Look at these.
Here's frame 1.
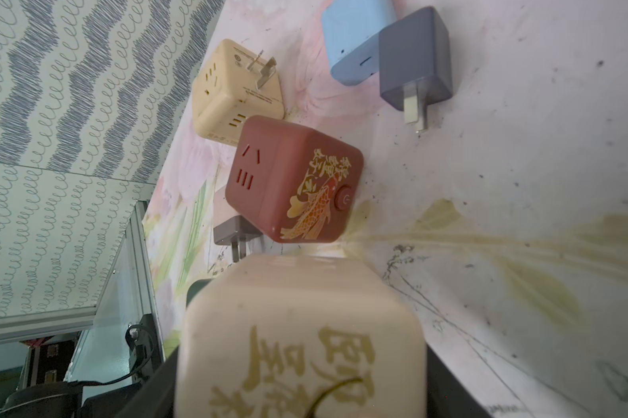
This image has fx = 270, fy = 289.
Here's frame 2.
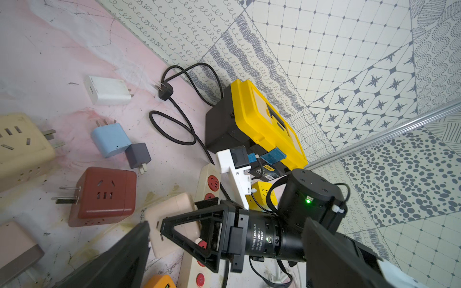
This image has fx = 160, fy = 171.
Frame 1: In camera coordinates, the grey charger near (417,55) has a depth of 12.2 centimeters.
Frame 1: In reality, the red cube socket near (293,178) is 7.6 centimeters wide.
